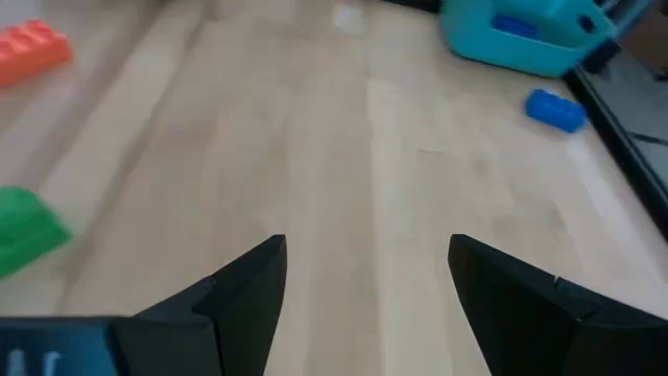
Query: Where, right or left, would the blue block at (553, 110) be in a left-right mirrored copy of the picture?
Result: left
Query: To drag the orange block at (36, 48) toward the centre of the photo, which way should it be pulled, left or right?
Result: right
Query: If a laser dot intended for the orange block at (36, 48) fell on the blue block at (553, 110), would the dot be off to the right or left of where it should be?
Result: right
